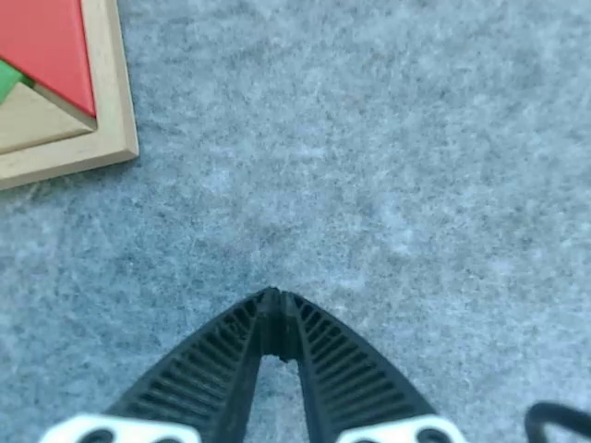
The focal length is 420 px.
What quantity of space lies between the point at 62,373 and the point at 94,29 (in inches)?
4.71

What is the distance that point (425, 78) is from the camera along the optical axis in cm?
14.6

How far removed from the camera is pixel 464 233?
0.448 feet

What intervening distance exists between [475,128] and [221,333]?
0.105 m

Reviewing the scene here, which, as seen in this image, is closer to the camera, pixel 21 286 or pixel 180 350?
pixel 180 350

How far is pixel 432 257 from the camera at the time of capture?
13.6 centimetres

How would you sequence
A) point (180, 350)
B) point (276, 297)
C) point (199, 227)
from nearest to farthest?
point (180, 350) → point (276, 297) → point (199, 227)

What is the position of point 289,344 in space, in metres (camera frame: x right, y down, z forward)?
(-0.005, 0.034, 0.114)

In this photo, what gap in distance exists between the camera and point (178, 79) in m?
0.153

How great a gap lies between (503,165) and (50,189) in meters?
0.158

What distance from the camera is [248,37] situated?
153mm

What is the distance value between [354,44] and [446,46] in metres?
0.032

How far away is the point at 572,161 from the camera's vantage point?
137 millimetres

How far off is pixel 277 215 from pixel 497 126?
0.263 ft

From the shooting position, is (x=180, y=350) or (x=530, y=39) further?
(x=530, y=39)

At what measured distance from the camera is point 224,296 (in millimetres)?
140

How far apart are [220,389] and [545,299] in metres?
0.104

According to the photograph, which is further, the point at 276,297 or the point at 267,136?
the point at 267,136

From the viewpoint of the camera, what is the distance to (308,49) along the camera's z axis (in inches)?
5.94

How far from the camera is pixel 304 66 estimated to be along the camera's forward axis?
0.150 meters

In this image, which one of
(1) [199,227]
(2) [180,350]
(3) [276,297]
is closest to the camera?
(2) [180,350]

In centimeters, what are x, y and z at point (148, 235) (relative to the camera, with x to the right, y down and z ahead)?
(-5.5, 0.5, 14.5)

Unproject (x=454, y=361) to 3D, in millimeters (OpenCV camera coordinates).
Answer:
(46, 44, 131)
